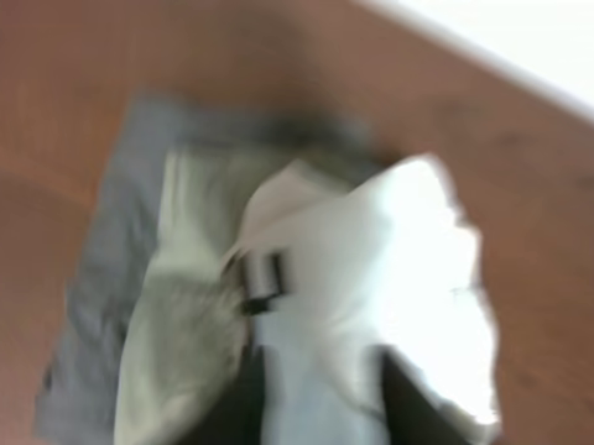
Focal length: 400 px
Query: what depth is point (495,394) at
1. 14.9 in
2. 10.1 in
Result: 1
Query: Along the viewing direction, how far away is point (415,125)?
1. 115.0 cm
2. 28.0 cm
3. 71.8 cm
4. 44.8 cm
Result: 4
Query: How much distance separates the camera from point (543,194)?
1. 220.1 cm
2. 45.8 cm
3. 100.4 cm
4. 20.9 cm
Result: 2
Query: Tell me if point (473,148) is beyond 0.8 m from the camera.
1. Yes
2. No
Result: 2
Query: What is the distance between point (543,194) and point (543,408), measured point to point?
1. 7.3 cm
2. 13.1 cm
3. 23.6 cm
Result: 3
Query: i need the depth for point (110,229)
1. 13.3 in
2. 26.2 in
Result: 1
